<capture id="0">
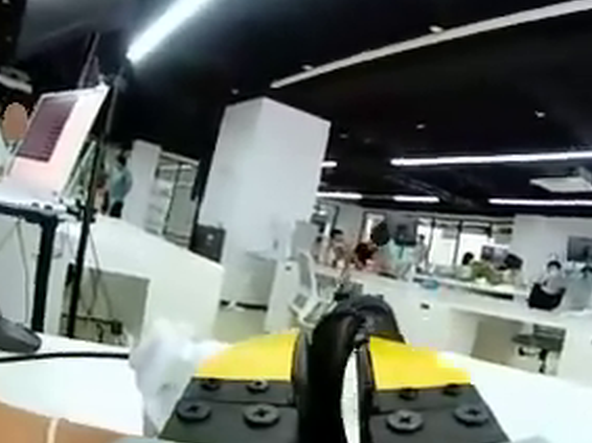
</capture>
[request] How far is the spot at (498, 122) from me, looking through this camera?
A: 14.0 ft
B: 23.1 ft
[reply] A: 14.0 ft
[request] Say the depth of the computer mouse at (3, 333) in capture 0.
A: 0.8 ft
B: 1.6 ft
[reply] B: 1.6 ft
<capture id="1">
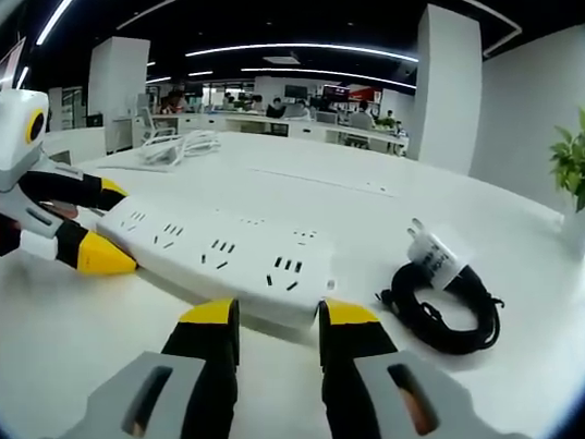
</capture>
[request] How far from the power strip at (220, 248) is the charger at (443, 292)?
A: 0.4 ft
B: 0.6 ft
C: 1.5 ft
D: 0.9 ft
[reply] B: 0.6 ft
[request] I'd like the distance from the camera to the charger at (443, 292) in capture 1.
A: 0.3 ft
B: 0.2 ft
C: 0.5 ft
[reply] C: 0.5 ft
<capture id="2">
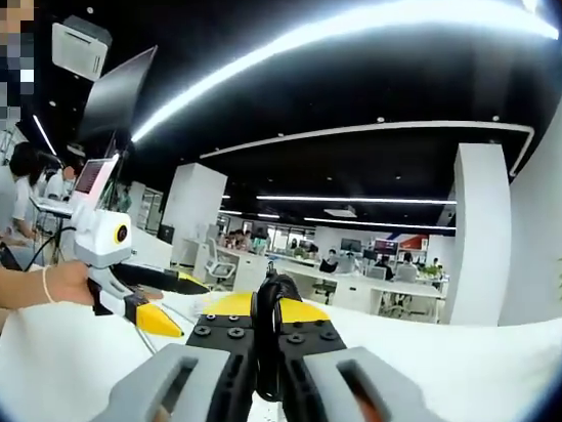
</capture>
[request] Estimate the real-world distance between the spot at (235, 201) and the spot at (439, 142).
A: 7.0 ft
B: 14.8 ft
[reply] B: 14.8 ft
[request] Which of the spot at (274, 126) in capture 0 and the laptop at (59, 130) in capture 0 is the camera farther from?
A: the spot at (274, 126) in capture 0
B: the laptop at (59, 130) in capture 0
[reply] A: the spot at (274, 126) in capture 0
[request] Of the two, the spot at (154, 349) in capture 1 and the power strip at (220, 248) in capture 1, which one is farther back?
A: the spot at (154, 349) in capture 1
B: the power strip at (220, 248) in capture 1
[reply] B: the power strip at (220, 248) in capture 1
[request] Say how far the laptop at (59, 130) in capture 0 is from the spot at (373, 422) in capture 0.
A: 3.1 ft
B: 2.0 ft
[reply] A: 3.1 ft
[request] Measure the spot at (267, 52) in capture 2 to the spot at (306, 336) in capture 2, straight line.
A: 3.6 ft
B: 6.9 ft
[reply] B: 6.9 ft
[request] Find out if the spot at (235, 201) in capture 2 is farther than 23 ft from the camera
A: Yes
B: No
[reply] B: No
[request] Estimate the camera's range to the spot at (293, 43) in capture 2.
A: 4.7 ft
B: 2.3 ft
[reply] A: 4.7 ft
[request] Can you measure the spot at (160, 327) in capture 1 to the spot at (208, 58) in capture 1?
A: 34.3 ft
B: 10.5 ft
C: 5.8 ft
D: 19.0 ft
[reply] D: 19.0 ft
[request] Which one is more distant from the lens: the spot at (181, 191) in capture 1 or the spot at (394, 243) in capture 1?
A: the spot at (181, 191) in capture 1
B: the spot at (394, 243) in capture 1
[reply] A: the spot at (181, 191) in capture 1
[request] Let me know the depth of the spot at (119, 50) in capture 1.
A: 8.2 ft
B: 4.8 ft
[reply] A: 8.2 ft
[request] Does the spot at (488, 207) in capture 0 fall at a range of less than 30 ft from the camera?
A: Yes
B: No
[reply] A: Yes
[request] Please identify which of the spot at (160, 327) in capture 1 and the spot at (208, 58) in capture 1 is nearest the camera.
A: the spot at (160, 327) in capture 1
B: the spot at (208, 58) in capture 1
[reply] A: the spot at (160, 327) in capture 1
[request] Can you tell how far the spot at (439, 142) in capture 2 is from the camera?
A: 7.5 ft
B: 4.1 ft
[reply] A: 7.5 ft
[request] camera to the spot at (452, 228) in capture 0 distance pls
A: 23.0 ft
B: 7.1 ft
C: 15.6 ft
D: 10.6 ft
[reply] C: 15.6 ft
